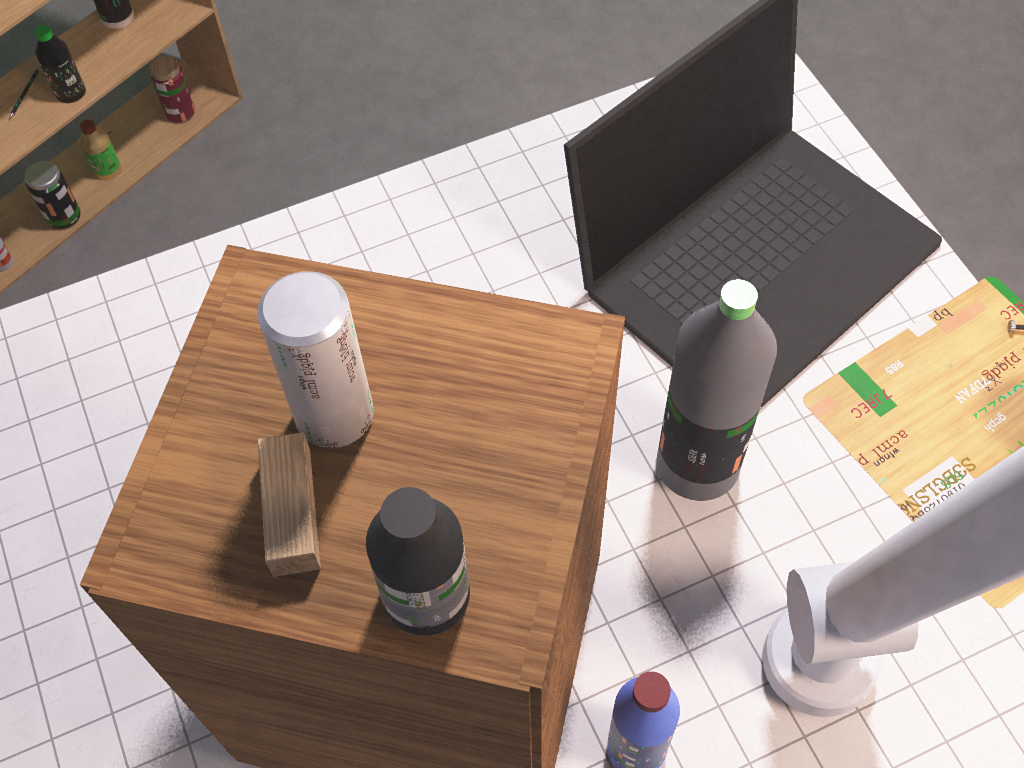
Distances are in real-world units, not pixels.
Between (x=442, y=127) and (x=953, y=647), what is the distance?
1.833m

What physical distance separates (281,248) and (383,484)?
0.707 metres

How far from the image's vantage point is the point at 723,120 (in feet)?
4.556

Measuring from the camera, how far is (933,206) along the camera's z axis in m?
2.575

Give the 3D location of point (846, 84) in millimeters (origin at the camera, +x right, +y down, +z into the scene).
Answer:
(752, -673, 2755)

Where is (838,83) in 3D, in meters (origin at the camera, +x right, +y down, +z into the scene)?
(0.734, -0.676, 2.757)

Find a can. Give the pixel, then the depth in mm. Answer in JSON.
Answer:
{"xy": [317, 357], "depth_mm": 714}

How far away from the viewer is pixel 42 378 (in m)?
1.359

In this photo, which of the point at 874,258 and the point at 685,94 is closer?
the point at 685,94

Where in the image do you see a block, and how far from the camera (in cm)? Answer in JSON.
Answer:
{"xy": [288, 505], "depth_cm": 76.5}

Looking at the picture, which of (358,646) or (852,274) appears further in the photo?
(852,274)

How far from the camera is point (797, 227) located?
142.7 cm

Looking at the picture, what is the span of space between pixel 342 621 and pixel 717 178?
0.867 meters

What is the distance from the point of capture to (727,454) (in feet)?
3.877

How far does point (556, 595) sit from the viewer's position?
2.488 ft

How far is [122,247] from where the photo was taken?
256.5 cm

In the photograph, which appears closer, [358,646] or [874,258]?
[358,646]

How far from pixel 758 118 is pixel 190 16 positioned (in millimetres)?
1516

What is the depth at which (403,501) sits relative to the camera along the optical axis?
661 mm
